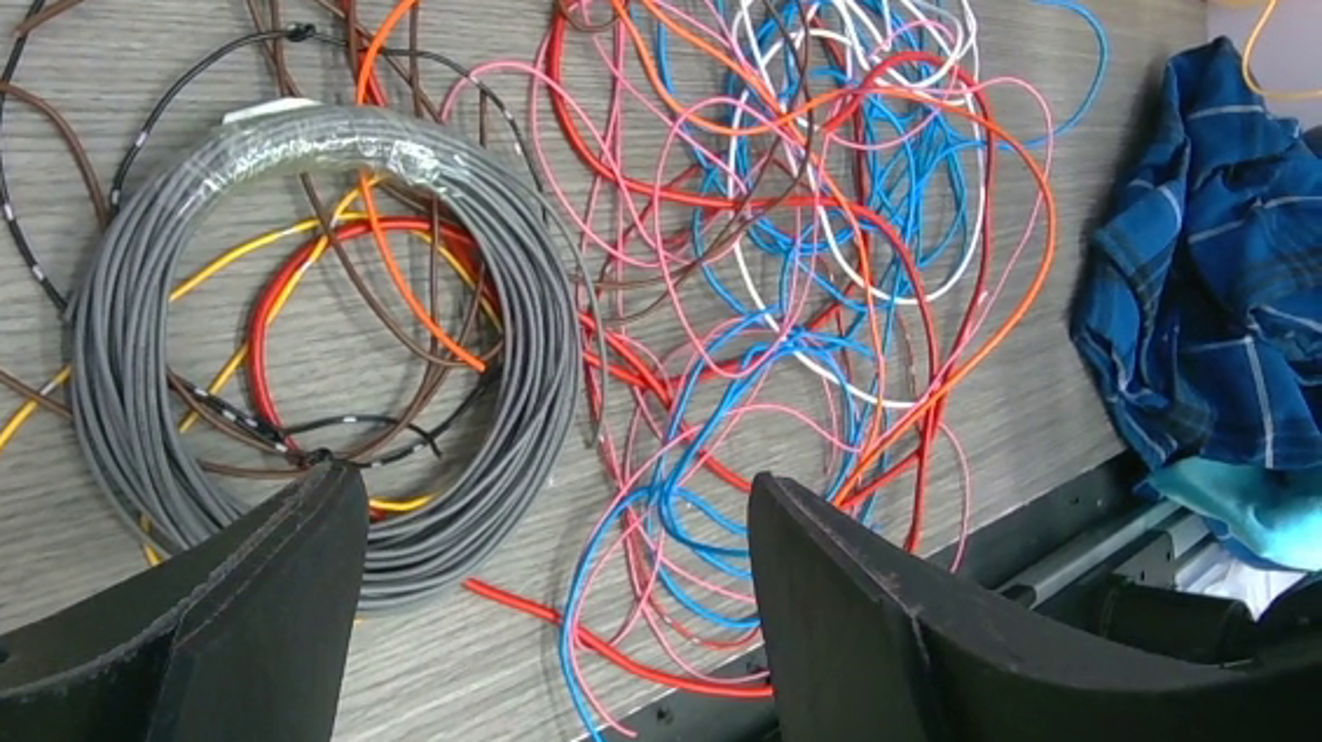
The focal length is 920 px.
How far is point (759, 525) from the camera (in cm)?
13.8
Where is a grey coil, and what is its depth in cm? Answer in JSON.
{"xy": [139, 457], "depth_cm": 18.1}
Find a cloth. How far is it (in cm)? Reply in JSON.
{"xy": [1199, 303], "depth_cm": 50.7}
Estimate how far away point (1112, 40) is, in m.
0.51
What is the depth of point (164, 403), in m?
0.18
